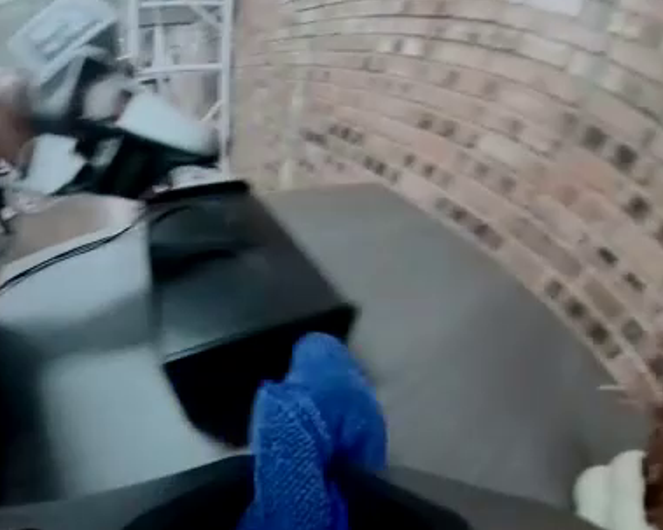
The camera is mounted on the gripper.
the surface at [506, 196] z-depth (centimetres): 57.1
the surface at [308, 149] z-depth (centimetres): 113.5
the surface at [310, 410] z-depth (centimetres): 8.5
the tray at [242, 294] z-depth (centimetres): 17.9
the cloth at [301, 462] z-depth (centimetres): 7.0
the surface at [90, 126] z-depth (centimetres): 13.7
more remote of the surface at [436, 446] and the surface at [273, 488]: surface at [436, 446]
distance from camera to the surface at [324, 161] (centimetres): 107.3
